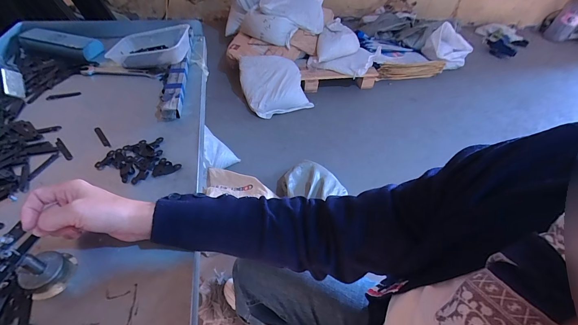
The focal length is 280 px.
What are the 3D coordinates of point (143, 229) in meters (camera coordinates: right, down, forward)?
(-0.157, 0.072, 0.303)

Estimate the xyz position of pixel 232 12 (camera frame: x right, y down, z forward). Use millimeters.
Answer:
(-465, -1240, 2312)

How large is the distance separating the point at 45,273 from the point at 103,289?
0.062 m

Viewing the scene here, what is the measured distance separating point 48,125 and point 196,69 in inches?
11.17

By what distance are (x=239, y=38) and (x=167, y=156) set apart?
1.900 m

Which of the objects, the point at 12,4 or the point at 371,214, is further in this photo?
the point at 12,4

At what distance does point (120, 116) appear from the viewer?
19.29 inches

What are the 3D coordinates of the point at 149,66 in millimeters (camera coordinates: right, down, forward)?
(-292, -201, 585)

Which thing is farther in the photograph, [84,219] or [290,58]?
[290,58]

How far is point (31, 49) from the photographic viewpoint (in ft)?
2.003

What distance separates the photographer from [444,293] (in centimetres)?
22.5

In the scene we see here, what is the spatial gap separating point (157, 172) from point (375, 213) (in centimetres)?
30.5

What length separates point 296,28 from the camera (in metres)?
2.036

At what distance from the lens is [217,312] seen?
35.74 inches

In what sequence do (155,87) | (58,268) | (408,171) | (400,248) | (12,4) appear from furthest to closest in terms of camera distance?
(408,171) > (12,4) > (155,87) > (58,268) > (400,248)

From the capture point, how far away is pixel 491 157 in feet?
0.739

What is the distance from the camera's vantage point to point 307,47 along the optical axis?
206.3 cm

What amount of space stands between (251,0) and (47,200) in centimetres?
226.9

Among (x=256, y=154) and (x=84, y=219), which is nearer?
(x=84, y=219)

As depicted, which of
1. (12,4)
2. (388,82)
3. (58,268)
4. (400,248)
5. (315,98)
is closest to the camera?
(400,248)

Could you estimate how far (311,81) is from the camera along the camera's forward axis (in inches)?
81.35

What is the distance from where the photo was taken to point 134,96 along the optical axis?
1.757ft

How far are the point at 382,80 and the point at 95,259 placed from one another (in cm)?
244.5
